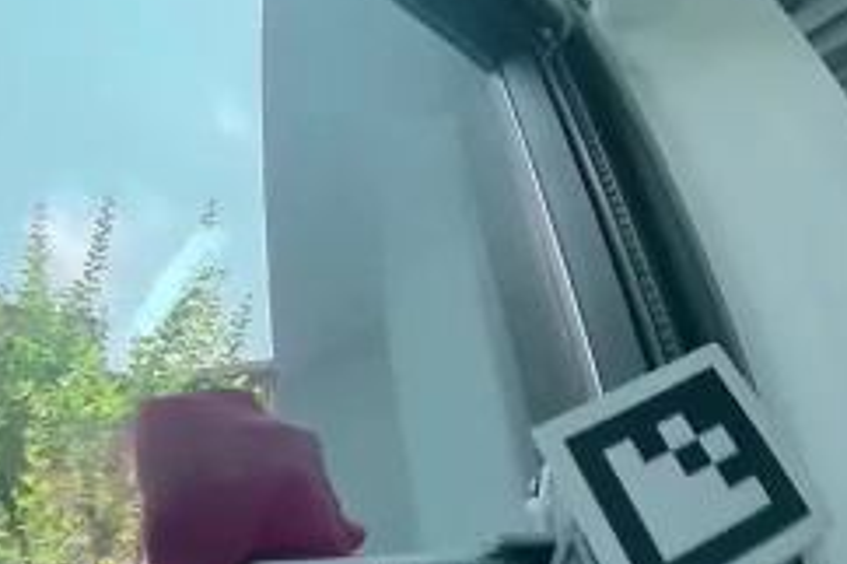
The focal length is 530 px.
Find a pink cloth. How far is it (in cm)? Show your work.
Location: (236, 488)
Edge pixels: (143, 533), (328, 478)
Size in pixels = √((328 − 143)² + (533 − 478)²) = 193 px
Physical size ≈ 7.4 cm
Depth = focal length × physical size / size in pixels = 530 × 7.4 / 193 = 20.3 cm
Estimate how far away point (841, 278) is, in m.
0.44
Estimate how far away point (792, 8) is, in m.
1.69
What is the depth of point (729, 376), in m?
0.14
